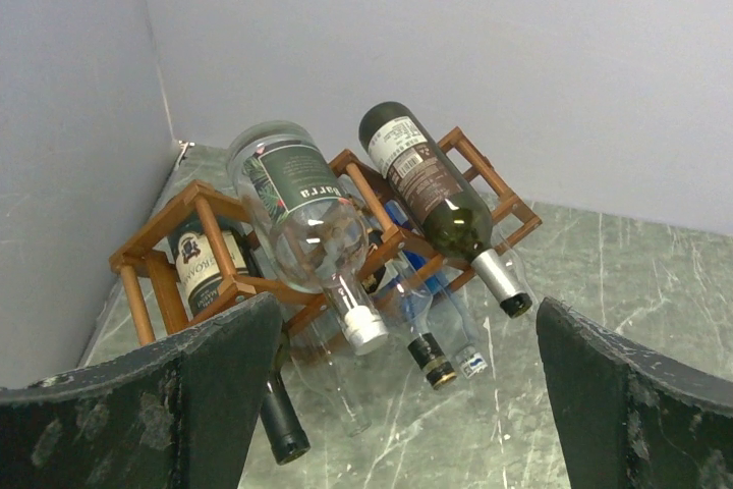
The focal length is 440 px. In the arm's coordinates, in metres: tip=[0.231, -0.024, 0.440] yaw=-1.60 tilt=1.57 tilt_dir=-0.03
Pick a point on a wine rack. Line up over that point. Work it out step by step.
Wine rack: at (136, 260)
Where the gripper would land: below the picture
Gap right in the picture ≈ -0.221 m
Gap up in the picture ≈ 0.183 m
Picture right, in the arm's axes = (cos(yaw), sin(yaw)) = (cos(-1.60), sin(-1.60)) = (-0.029, -1.000)
Picture up, in the arm's axes = (-sin(yaw), cos(yaw)) = (1.000, -0.029)
Move = gap right · picture right + gap up · picture up = -0.221 · (-0.029, -1.000) + 0.183 · (1.000, -0.029) = (0.189, 0.216) m
Target = tip + move = (0.231, -0.024) + (0.189, 0.216) = (0.420, 0.192) m
Length of the move = √(0.189² + 0.216²) = 0.287 m
Lined up before moving (within 0.02 m)? 0.287 ≥ 0.02, so no
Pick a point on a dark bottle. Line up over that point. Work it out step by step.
Dark bottle: at (446, 206)
Where the gripper would land: below the picture
Gap right in the picture ≈ 0.073 m
Gap up in the picture ≈ 0.237 m
Picture right, in the arm's axes = (cos(yaw), sin(yaw)) = (cos(-1.60), sin(-1.60)) = (-0.029, -1.000)
Picture up, in the arm's axes = (-sin(yaw), cos(yaw)) = (1.000, -0.029)
Move = gap right · picture right + gap up · picture up = 0.073 · (-0.029, -1.000) + 0.237 · (1.000, -0.029) = (0.235, -0.080) m
Target = tip + move = (0.231, -0.024) + (0.235, -0.080) = (0.466, -0.104) m
Length of the move = √(0.235² + (-0.080)²) = 0.248 m
Lined up before moving (within 0.02 m)? 0.248 ≥ 0.02, so no
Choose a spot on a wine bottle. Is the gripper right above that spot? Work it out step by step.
Wine bottle: at (307, 224)
Where the gripper would land: below the picture
Gap right in the picture ≈ -0.055 m
Gap up in the picture ≈ 0.173 m
Picture right, in the arm's axes = (cos(yaw), sin(yaw)) = (cos(-1.60), sin(-1.60)) = (-0.029, -1.000)
Picture up, in the arm's axes = (-sin(yaw), cos(yaw)) = (1.000, -0.029)
Move = gap right · picture right + gap up · picture up = -0.055 · (-0.029, -1.000) + 0.173 · (1.000, -0.029) = (0.175, 0.050) m
Target = tip + move = (0.231, -0.024) + (0.175, 0.050) = (0.406, 0.026) m
Length of the move = √(0.175² + 0.050²) = 0.182 m
Lined up (within 0.02 m)? 0.182 ≥ 0.02, so no
